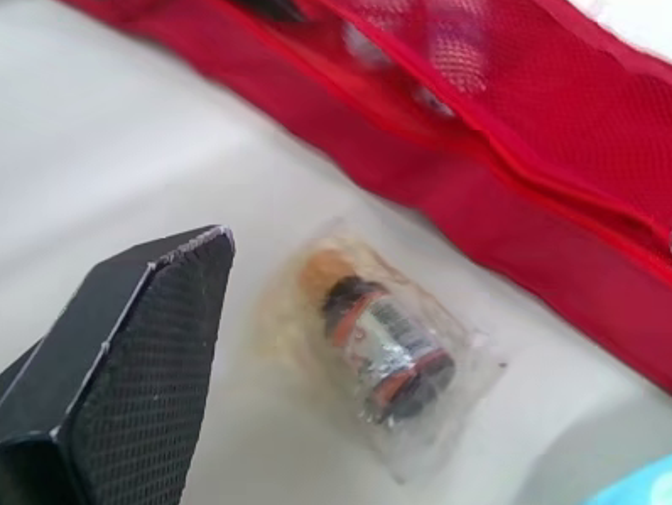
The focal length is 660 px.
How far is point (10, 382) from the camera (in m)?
0.06
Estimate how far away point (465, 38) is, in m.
0.33
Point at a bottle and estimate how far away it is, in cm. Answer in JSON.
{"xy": [402, 367], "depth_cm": 21.4}
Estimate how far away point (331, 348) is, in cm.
23.2
